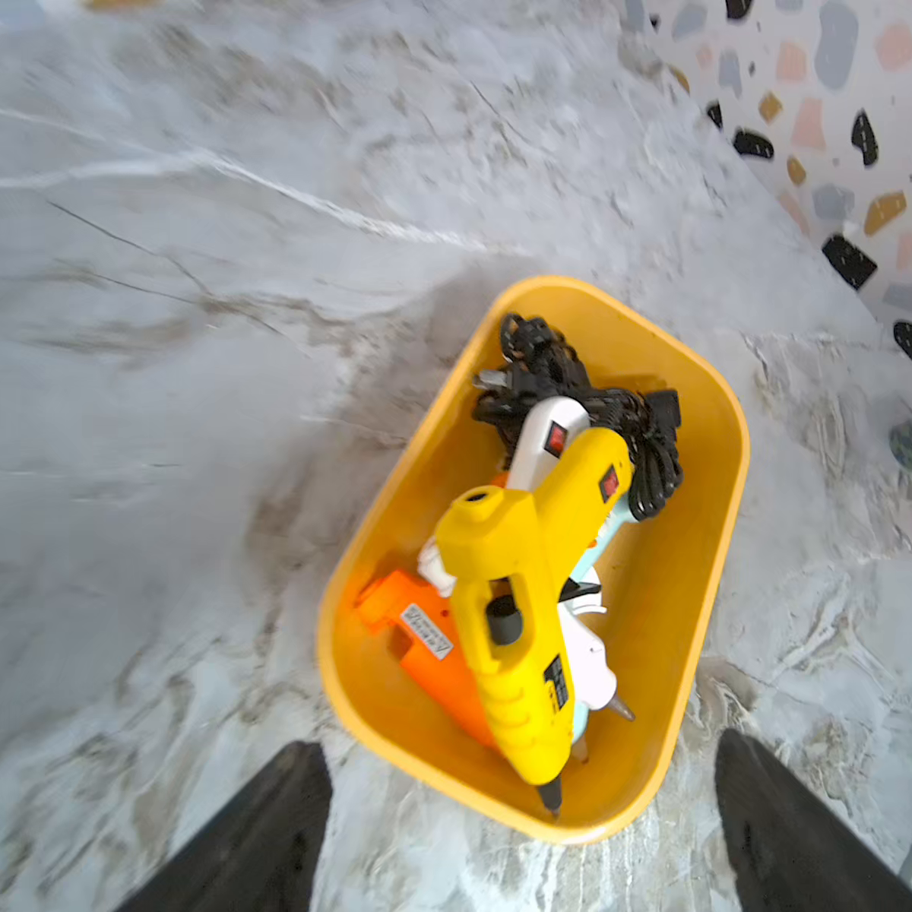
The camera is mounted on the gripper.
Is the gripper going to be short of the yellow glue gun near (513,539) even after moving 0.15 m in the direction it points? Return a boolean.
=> false
